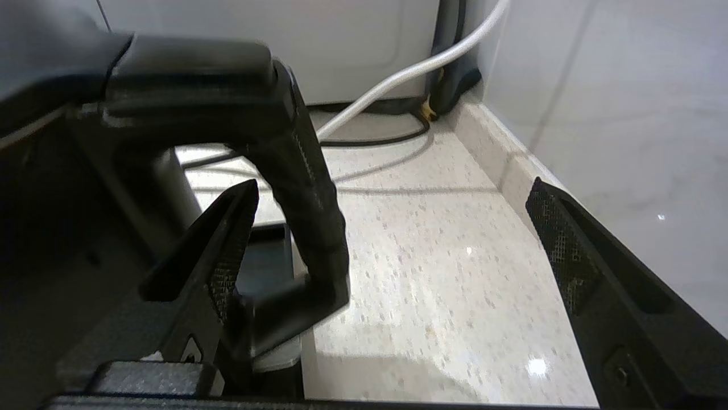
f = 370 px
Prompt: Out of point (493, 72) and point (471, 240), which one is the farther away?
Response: Point (493, 72) lies farther out.

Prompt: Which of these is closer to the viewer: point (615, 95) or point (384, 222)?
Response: Pretty sure it's point (615, 95).

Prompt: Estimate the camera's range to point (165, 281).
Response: I'd say 3.2in.

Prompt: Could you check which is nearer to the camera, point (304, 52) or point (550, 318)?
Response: Point (550, 318) is closer.

